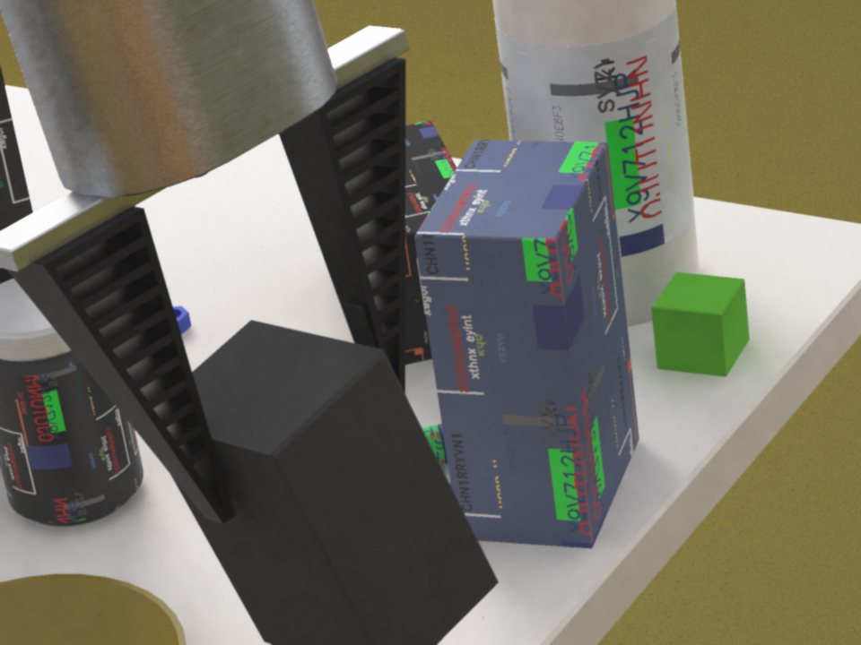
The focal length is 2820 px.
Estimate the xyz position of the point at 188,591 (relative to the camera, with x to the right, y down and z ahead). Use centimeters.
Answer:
(-10.7, 12.0, 125.2)

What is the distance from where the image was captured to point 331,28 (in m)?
3.396

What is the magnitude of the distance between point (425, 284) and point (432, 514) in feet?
1.542

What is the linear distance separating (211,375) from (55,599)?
20.42 inches

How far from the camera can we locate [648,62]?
1.343 metres

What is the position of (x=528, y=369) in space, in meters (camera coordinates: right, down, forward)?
(0.042, 0.020, 1.201)

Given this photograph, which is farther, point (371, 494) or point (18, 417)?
point (18, 417)

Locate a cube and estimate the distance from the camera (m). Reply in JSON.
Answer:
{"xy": [700, 323], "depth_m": 1.341}

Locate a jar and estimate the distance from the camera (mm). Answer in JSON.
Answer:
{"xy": [57, 425], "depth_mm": 1277}

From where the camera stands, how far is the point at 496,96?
317.2 cm

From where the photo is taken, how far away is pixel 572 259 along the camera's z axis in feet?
3.902

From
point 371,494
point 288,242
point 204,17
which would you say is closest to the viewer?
point 204,17

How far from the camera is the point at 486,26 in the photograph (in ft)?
10.966

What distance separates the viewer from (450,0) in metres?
3.423

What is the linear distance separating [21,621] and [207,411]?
1.749 ft

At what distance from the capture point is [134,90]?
657 mm

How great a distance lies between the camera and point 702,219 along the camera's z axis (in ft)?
4.897

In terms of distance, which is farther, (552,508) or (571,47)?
(571,47)

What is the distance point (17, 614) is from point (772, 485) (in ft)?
4.225
